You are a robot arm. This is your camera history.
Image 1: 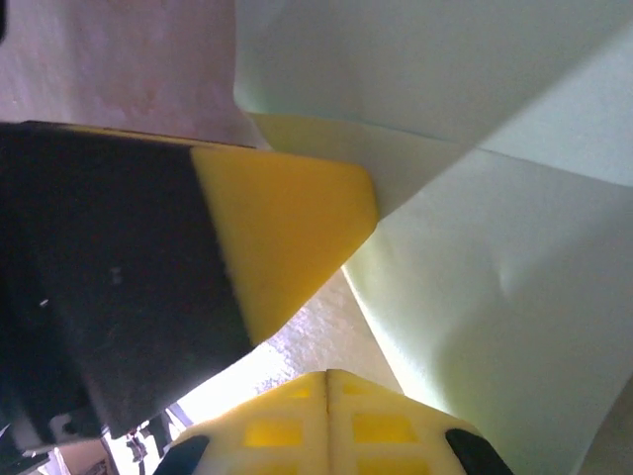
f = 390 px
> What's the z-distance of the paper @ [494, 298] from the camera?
~3.0 inches
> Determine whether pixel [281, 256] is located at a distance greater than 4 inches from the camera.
no
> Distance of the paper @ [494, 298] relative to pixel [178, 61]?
~4.7 inches
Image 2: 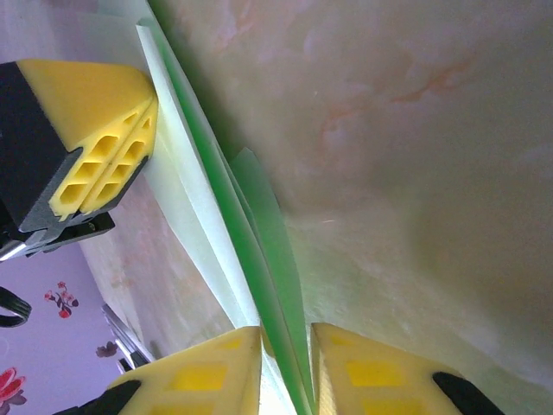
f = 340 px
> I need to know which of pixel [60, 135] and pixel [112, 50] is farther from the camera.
pixel [112, 50]
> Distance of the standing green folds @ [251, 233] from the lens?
~4.2 inches
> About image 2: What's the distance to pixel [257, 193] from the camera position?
~4.1 inches
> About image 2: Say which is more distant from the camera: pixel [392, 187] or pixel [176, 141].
pixel [176, 141]
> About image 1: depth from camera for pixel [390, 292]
~3.7 inches
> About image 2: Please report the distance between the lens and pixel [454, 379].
~2.4 inches
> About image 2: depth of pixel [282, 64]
~3.2 inches
